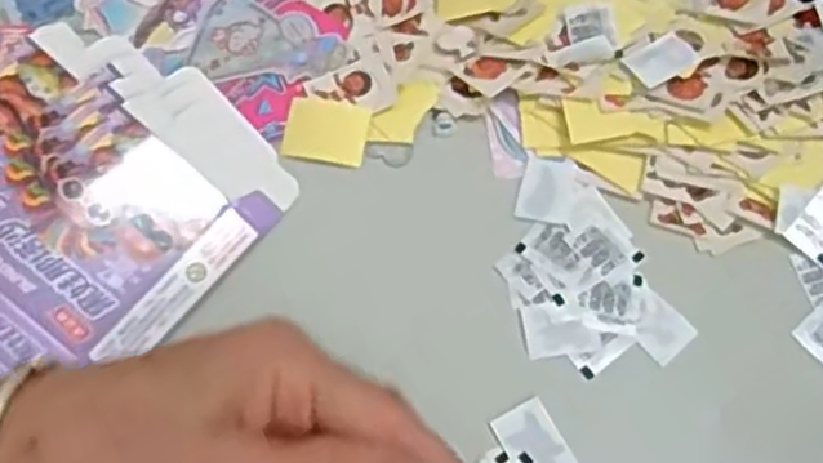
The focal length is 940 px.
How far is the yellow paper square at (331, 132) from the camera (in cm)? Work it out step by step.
Edges: (284, 126), (367, 141)
True size: about 4.1 cm
Size in the image = sqrt((367 - 284)^2 + (141 - 126)^2) = 84 px
Depth = focal length * true size / size in the image = 940 * 4.1 / 84 = 45.9 cm
